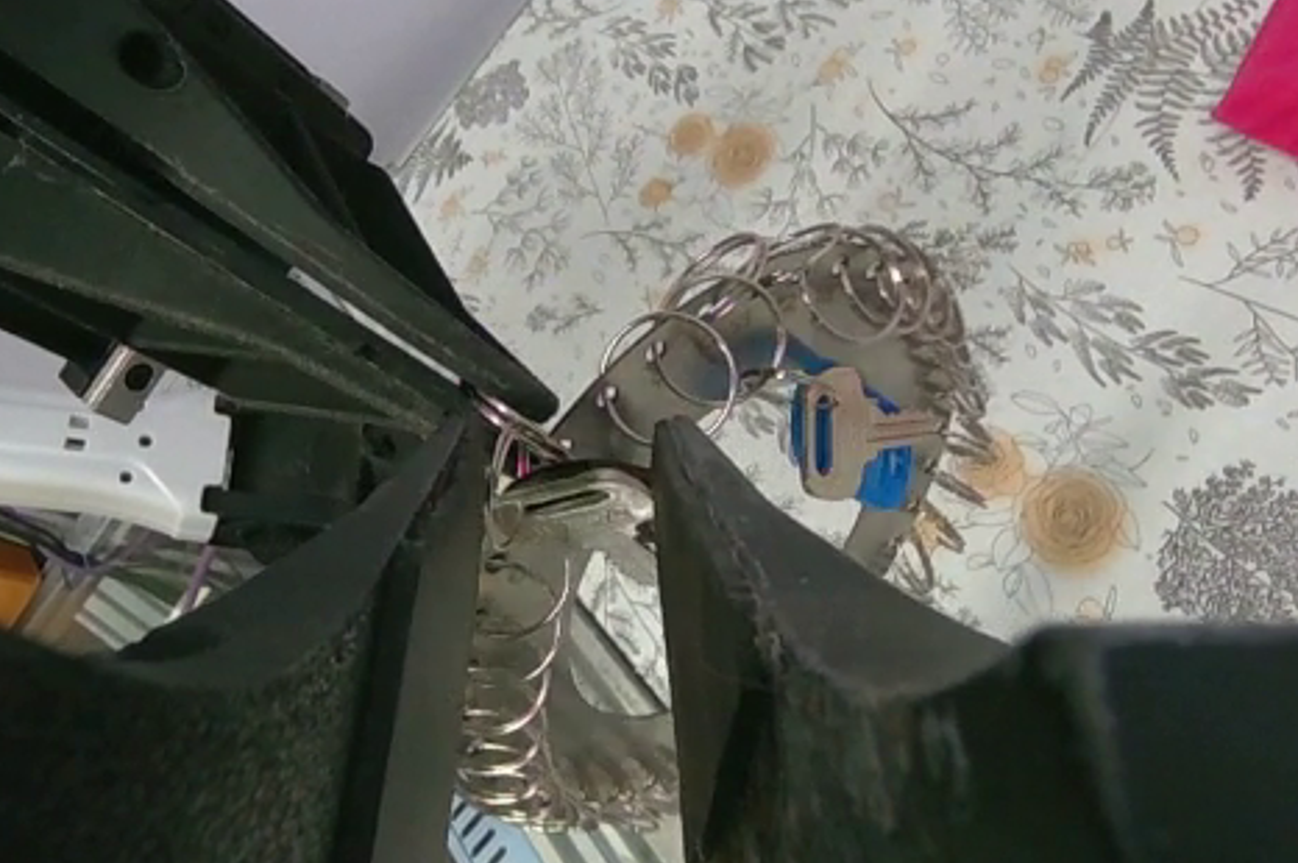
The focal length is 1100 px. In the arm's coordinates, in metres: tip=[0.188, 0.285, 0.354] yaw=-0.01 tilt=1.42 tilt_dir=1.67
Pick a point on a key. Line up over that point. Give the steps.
Key: pixel (834, 402)
Going straight down, the gripper lands at: (1134, 728)
Error right in the picture ~ 0.012 m, after correcting for the viewing angle (in raw pixels, the point is left of the landing spot)
Error up in the picture ~ 0.026 m
Picture right, in the arm's axes = (cos(yaw), sin(yaw)) = (cos(-0.01), sin(-0.01)) = (1.000, -0.010)
Picture up, in the arm's axes = (-sin(yaw), cos(yaw)) = (0.010, 1.000)
Move = error right * picture right + error up * picture up = 0.012 * (1.000, -0.010) + 0.026 * (0.010, 1.000) = (0.012, 0.026) m
Goal = tip + move = (0.188, 0.285) + (0.012, 0.026) = (0.200, 0.311) m
Length of the move = sqrt(0.012**2 + 0.026**2) = 0.029 m
Lined up before the move (within 0.02 m)? 0.029 >= 0.02, so no
